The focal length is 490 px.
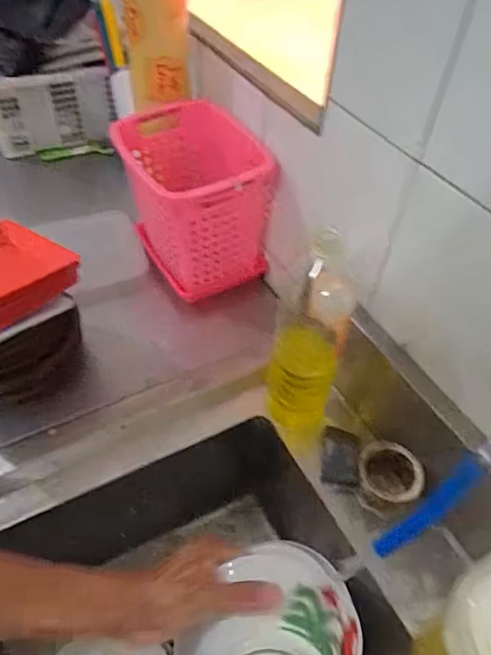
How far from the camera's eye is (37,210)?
4.111 feet

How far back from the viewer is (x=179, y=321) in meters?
0.864

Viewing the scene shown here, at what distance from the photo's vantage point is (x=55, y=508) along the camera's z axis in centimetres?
60.8

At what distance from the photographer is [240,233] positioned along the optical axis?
29.94 inches

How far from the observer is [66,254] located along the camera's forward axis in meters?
0.638

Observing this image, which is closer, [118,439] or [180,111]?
[118,439]

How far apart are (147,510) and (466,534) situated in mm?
391

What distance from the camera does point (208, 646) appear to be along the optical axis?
0.403 meters

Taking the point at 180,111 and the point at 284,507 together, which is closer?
the point at 284,507

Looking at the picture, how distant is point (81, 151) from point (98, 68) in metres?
0.179

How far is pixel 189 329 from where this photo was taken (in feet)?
2.841

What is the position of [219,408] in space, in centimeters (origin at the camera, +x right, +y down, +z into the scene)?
(-3.7, 11.6, 70.2)

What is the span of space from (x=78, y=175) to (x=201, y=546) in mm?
997

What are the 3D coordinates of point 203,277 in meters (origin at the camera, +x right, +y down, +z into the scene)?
(-0.070, -0.082, 0.813)

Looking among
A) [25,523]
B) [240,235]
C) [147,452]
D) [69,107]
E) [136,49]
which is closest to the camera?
[25,523]

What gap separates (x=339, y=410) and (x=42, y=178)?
36.63 inches

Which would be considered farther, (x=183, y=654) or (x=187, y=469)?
(x=187, y=469)

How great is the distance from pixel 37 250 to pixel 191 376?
0.282m

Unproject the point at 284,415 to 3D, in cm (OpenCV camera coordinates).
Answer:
(5.4, 12.1, 66.9)

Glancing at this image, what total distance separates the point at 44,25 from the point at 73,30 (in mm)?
120

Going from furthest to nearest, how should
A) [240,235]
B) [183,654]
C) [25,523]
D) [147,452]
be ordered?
[240,235] > [147,452] > [25,523] > [183,654]

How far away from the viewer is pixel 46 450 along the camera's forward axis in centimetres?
64.5

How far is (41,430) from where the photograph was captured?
0.659 metres
